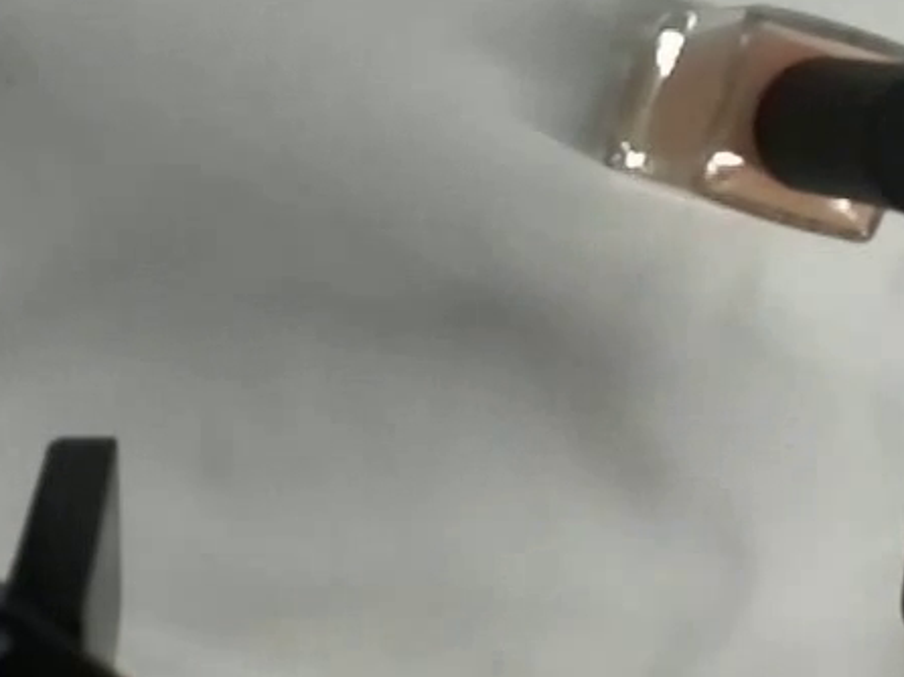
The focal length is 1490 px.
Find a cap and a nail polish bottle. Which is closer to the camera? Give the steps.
Cap: at (886, 132), depth ≈ 16.2 cm
Nail polish bottle: at (795, 118), depth ≈ 18.2 cm
Comparison: 16.2 < 18.2
Closer to the camera: cap
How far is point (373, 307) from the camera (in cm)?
24.1
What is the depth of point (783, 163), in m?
0.186
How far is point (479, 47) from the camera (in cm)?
23.4
